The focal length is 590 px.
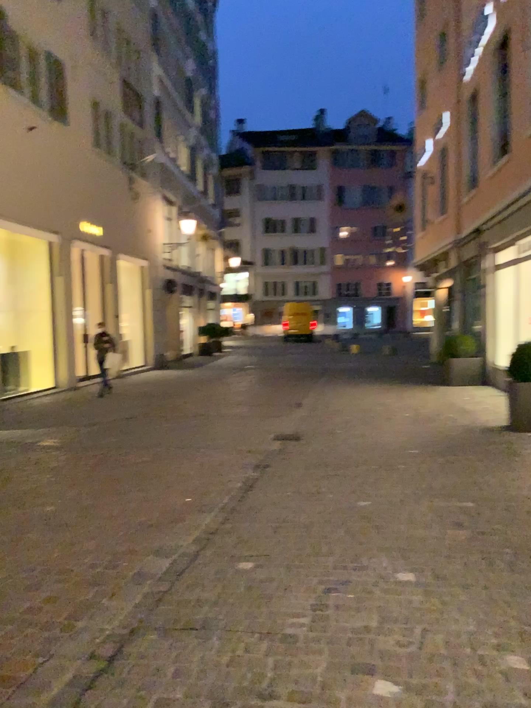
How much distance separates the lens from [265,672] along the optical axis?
2256 millimetres

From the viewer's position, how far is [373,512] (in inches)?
162

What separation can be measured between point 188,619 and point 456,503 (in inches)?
87.6

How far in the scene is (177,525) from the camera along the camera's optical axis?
4.02 metres

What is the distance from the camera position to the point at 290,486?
15.9ft

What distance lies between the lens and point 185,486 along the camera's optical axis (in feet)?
16.2

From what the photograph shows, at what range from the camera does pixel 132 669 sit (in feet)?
7.66

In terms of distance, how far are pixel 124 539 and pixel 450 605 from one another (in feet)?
6.72

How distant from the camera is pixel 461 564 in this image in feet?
10.4

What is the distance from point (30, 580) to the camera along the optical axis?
10.4 feet

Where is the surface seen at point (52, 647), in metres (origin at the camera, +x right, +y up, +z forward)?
(-0.91, -1.29, 2.52)

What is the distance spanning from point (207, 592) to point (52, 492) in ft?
7.37

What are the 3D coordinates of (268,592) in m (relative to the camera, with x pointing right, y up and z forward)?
(0.02, -1.24, 2.97)

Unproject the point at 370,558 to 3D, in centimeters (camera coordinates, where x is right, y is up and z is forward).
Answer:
(60, -120, 331)

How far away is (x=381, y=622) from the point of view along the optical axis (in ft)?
8.54
